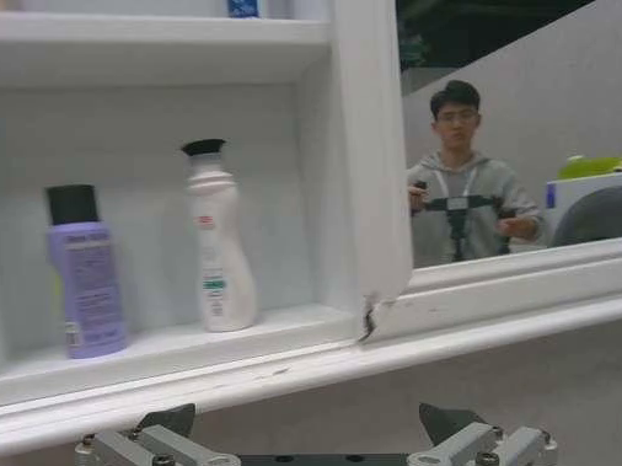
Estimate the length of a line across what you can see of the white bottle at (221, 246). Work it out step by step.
Physical size ≈ 14.8 cm
Edge pixels: (210, 139), (231, 329)
Size in the image = √((231 - 210)² + (329 - 139)²) = 191 px
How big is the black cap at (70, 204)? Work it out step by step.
Physical size ≈ 3.0 cm
Edge pixels: (49, 206), (94, 202)
Size in the image = √((94 - 49)² + (206 - 202)²) = 45 px
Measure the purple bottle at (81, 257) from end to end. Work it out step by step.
Physical size ≈ 12.1 cm
Edge pixels: (70, 186), (98, 356)
Size in the image = √((98 - 70)² + (356 - 186)²) = 172 px
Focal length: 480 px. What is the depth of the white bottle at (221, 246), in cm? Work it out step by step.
Distance = focal length × physical size / size in the image = 480 × 14.8 / 191 = 37.2 cm
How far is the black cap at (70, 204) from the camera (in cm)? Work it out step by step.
Distance = focal length × physical size / size in the image = 480 × 3.0 / 45 = 32.0 cm
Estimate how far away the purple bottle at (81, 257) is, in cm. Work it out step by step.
Distance = focal length × physical size / size in the image = 480 × 12.1 / 172 = 33.8 cm
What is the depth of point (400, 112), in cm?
36.3
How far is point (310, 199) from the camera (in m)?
0.444
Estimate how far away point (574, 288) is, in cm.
43.4
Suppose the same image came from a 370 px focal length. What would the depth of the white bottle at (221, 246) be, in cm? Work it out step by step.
Distance = focal length × physical size / size in the image = 370 × 14.8 / 191 = 28.7 cm
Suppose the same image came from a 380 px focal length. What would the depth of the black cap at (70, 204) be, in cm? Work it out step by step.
Distance = focal length × physical size / size in the image = 380 × 3.0 / 45 = 25.3 cm
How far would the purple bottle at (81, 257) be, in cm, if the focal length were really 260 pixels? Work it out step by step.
Distance = focal length × physical size / size in the image = 260 × 12.1 / 172 = 18.3 cm
